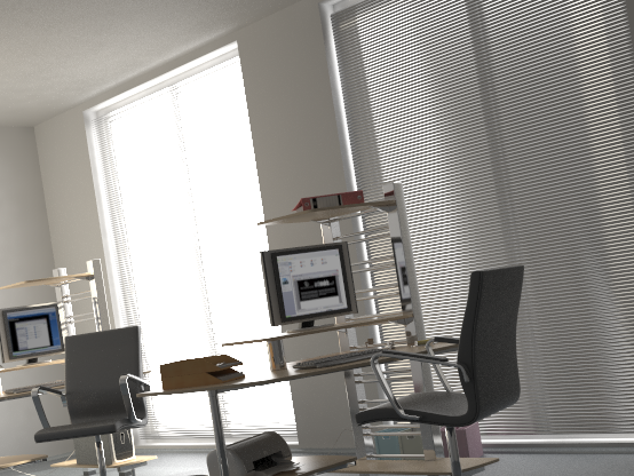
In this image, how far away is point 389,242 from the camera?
21.2 feet

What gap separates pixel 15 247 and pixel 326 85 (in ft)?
11.9

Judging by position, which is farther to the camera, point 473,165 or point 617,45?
point 473,165

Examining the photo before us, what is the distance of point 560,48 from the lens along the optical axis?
220 inches

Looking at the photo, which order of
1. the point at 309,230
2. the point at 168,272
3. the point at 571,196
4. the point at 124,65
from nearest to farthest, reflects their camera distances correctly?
the point at 571,196
the point at 309,230
the point at 124,65
the point at 168,272

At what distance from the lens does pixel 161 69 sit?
782 centimetres

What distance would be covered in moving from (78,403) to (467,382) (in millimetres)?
2850

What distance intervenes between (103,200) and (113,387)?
300cm

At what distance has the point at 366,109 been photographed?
6.54 meters

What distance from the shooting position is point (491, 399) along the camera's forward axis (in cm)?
408

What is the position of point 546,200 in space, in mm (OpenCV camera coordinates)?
(1252, -199, 5697)

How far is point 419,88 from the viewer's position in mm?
6243

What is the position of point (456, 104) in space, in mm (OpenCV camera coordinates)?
(806, -773, 6066)

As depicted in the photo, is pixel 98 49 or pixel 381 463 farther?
pixel 98 49

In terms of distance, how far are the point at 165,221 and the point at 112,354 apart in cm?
222

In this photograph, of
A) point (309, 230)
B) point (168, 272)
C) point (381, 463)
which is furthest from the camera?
point (168, 272)

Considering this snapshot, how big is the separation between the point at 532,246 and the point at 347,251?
1.16 metres

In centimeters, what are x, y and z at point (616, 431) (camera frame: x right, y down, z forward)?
(159, 104, 548)

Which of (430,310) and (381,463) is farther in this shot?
(430,310)

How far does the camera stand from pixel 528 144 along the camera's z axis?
5757mm

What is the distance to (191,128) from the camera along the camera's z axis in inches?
311

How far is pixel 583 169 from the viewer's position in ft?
18.2

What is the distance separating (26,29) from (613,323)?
3913mm
